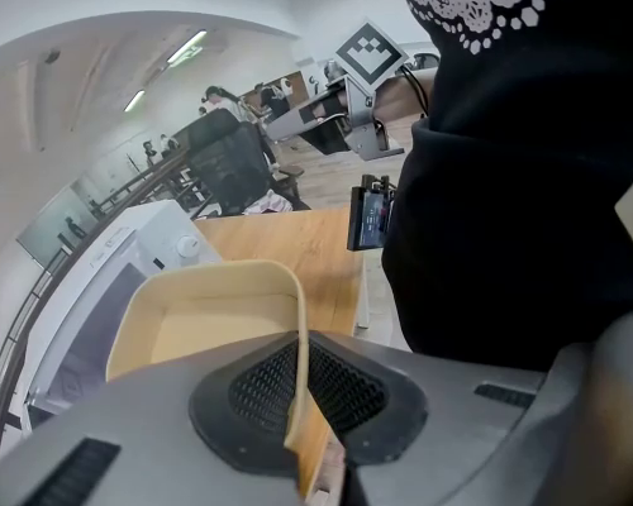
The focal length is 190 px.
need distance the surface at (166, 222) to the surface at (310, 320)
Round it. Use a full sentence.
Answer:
distance from the surface at (166, 222) to the surface at (310, 320) is roughly 0.3 meters
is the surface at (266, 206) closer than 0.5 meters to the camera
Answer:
no
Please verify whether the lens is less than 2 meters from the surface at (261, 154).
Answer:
yes
